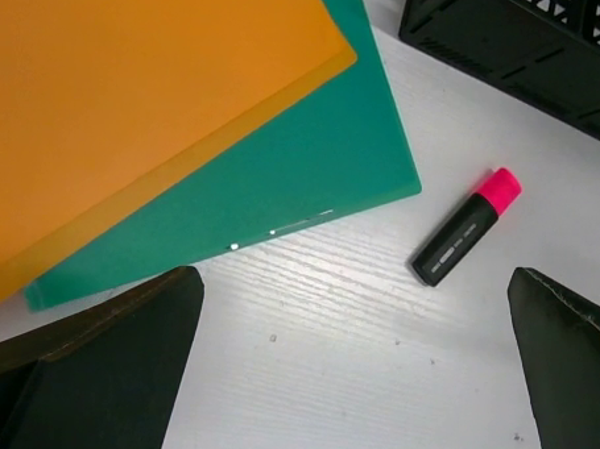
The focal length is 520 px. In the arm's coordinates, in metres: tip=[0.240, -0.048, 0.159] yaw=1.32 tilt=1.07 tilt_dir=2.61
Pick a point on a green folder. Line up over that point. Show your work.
Green folder: at (332, 158)
Where the gripper would land: (233, 282)
Offset right in the picture ≈ 0.059 m
Offset up in the picture ≈ 0.077 m
Picture right, in the arm's axes = (cos(yaw), sin(yaw)) = (cos(1.32), sin(1.32)) = (0.248, 0.969)
Picture up, in the arm's axes = (-sin(yaw), cos(yaw)) = (-0.969, 0.248)
Move = offset right · picture right + offset up · picture up = 0.059 · (0.248, 0.969) + 0.077 · (-0.969, 0.248) = (-0.060, 0.076) m
Goal = tip + move = (0.240, -0.048) + (-0.060, 0.076) = (0.180, 0.028) m
Length of the move = √((-0.060)² + 0.076²) = 0.097 m
Lined up before moving (within 0.02 m)? 0.097 ≥ 0.02, so no
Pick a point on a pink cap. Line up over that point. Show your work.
Pink cap: at (503, 187)
Where the gripper would land: (233, 282)
Offset right in the picture ≈ 0.188 m
Offset up in the picture ≈ 0.067 m
Picture right, in the arm's axes = (cos(yaw), sin(yaw)) = (cos(1.32), sin(1.32)) = (0.248, 0.969)
Picture up, in the arm's axes = (-sin(yaw), cos(yaw)) = (-0.969, 0.248)
Move = offset right · picture right + offset up · picture up = 0.188 · (0.248, 0.969) + 0.067 · (-0.969, 0.248) = (-0.018, 0.199) m
Goal = tip + move = (0.240, -0.048) + (-0.018, 0.199) = (0.222, 0.151) m
Length of the move = √((-0.018)² + 0.199²) = 0.200 m
Lined up before moving (within 0.02 m)? 0.200 ≥ 0.02, so no
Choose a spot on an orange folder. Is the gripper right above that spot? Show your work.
Orange folder: at (129, 33)
Where the gripper would land: (233, 282)
Offset right in the picture ≈ -0.061 m
Offset up in the picture ≈ 0.131 m
Picture right, in the arm's axes = (cos(yaw), sin(yaw)) = (cos(1.32), sin(1.32)) = (0.248, 0.969)
Picture up, in the arm's axes = (-sin(yaw), cos(yaw)) = (-0.969, 0.248)
Move = offset right · picture right + offset up · picture up = -0.061 · (0.248, 0.969) + 0.131 · (-0.969, 0.248) = (-0.142, -0.027) m
Goal = tip + move = (0.240, -0.048) + (-0.142, -0.027) = (0.098, -0.075) m
Length of the move = √((-0.142)² + (-0.027)²) = 0.145 m
Lined up (within 0.02 m)? 0.145 ≥ 0.02, so no
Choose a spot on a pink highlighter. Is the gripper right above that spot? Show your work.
Pink highlighter: at (452, 241)
Where the gripper would land: (233, 282)
Offset right in the picture ≈ 0.145 m
Offset up in the picture ≈ 0.027 m
Picture right, in the arm's axes = (cos(yaw), sin(yaw)) = (cos(1.32), sin(1.32)) = (0.248, 0.969)
Picture up, in the arm's axes = (-sin(yaw), cos(yaw)) = (-0.969, 0.248)
Move = offset right · picture right + offset up · picture up = 0.145 · (0.248, 0.969) + 0.027 · (-0.969, 0.248) = (0.010, 0.147) m
Goal = tip + move = (0.240, -0.048) + (0.010, 0.147) = (0.250, 0.099) m
Length of the move = √(0.010² + 0.147²) = 0.147 m
Lined up (within 0.02 m)? 0.147 ≥ 0.02, so no
